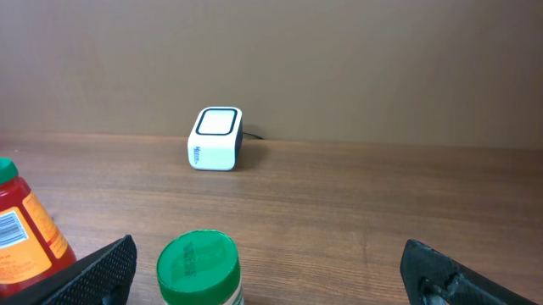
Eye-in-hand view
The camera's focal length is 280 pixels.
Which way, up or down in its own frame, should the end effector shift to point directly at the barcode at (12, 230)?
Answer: Go down.
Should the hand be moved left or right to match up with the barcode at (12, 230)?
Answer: Left.
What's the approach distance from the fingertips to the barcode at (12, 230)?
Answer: Estimated 0.112 m.
